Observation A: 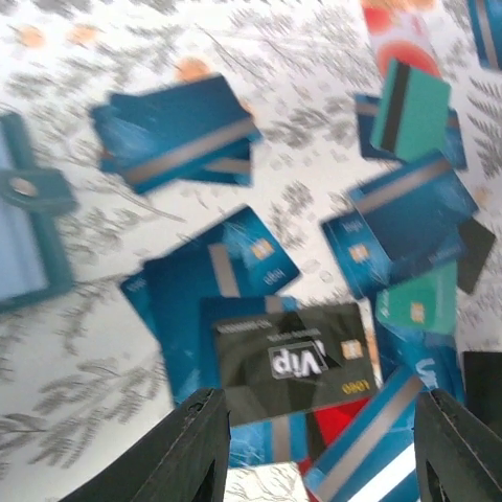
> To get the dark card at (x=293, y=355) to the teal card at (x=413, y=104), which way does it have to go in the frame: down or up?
up
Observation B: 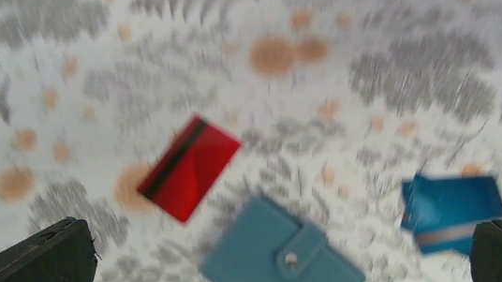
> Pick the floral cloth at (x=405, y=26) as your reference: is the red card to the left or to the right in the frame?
left
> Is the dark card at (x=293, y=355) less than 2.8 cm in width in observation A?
No
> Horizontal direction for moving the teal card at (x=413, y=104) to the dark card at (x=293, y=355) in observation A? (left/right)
left
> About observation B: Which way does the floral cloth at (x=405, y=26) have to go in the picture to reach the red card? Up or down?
down
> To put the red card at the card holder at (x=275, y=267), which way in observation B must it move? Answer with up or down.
down
